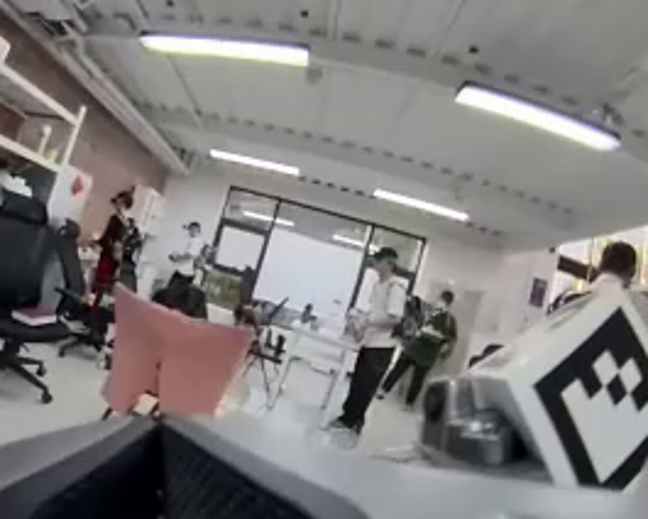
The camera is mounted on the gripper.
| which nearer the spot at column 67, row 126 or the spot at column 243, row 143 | the spot at column 67, row 126 |
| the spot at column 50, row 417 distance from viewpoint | 147 centimetres |
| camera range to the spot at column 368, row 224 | 545 centimetres |
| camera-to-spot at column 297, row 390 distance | 415 centimetres |
